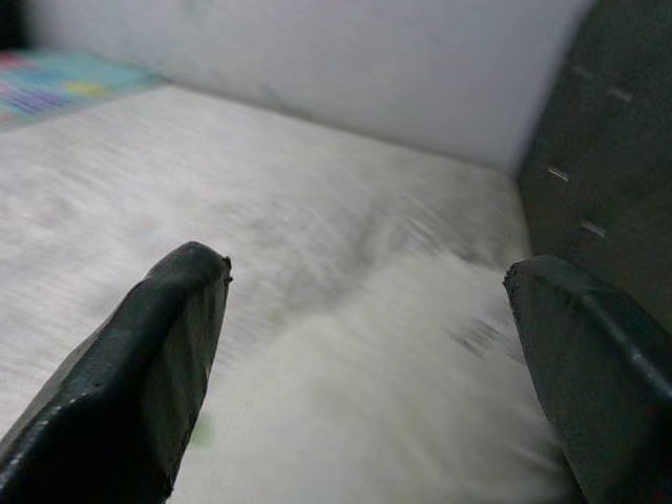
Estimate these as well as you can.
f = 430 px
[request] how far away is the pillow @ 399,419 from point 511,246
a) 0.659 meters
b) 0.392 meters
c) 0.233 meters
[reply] a
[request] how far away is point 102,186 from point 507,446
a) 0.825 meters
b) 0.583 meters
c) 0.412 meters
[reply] a
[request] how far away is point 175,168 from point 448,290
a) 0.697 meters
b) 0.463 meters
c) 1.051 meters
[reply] a
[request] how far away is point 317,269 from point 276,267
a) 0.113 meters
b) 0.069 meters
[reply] b
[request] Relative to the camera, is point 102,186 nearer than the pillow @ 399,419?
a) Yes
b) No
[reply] b
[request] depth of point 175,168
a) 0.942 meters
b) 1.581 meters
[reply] a
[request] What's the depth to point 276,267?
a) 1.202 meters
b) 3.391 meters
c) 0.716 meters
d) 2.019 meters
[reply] c
